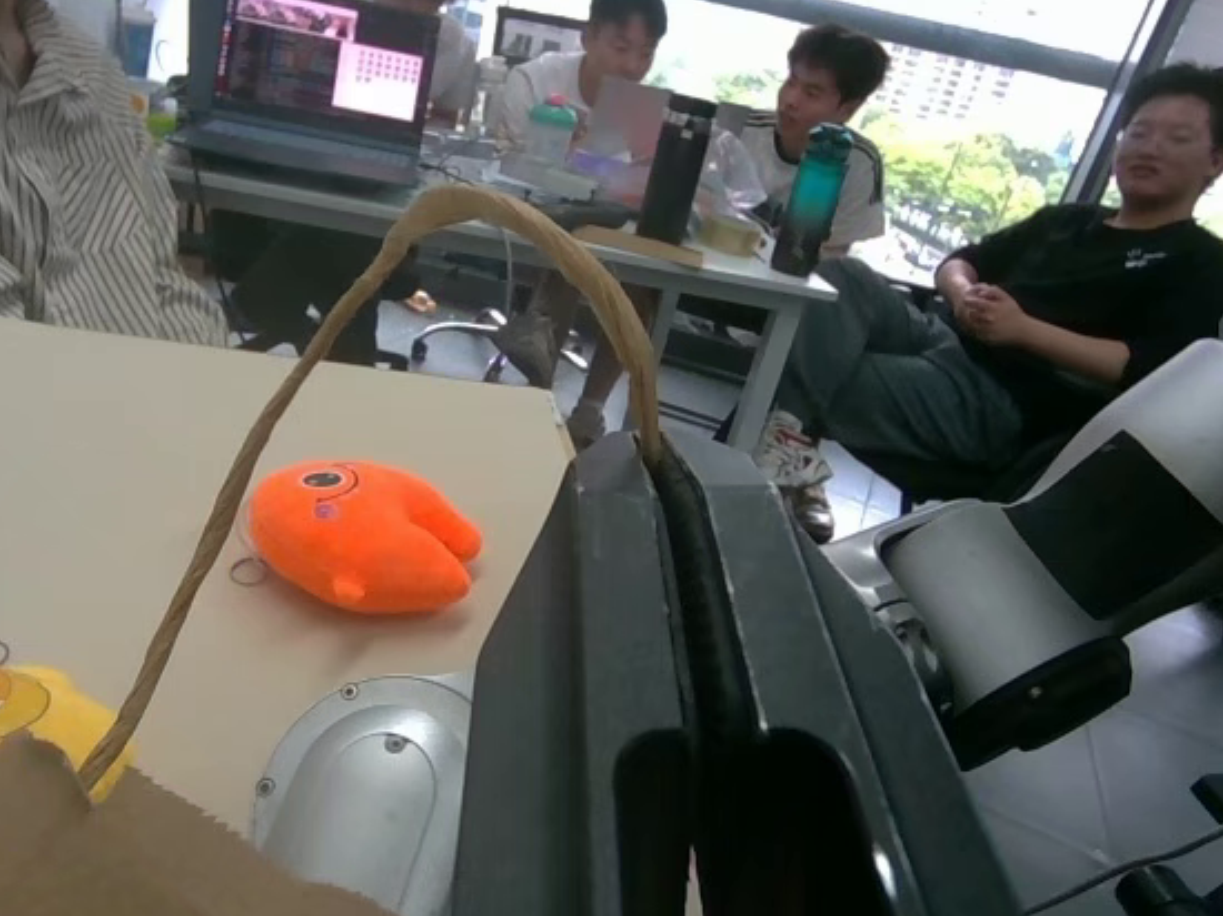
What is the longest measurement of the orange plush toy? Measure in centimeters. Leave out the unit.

11.8

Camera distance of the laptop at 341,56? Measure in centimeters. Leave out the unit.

138.2

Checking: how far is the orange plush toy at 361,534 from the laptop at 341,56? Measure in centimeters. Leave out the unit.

116.0

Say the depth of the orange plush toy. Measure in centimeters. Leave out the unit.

41.2

